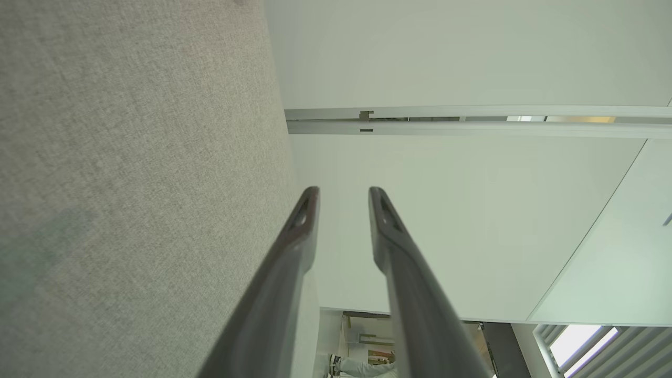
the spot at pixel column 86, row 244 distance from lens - 5 in
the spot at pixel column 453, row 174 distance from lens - 30 in
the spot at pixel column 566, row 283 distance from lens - 40 in
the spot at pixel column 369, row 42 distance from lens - 23 in
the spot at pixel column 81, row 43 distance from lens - 4 in
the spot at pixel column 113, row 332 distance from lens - 5 in
